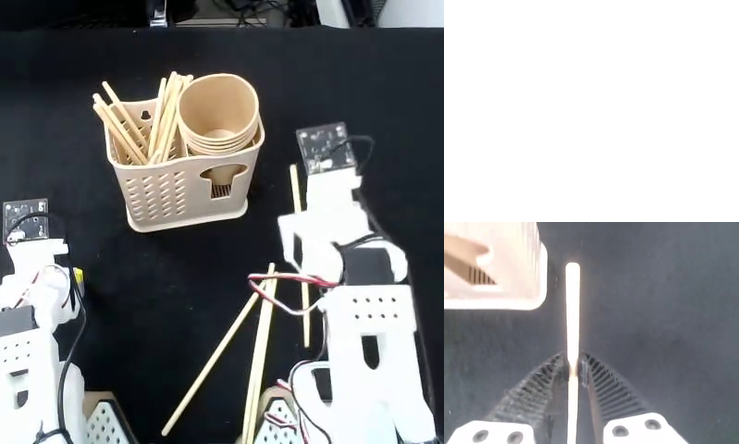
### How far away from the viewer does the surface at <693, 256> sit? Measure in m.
Its depth is about 0.232 m.

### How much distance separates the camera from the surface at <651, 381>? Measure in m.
Its depth is about 0.214 m.

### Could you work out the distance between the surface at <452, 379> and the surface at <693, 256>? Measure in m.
About 0.281 m.

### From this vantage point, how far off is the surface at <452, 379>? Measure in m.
Maybe 0.199 m.

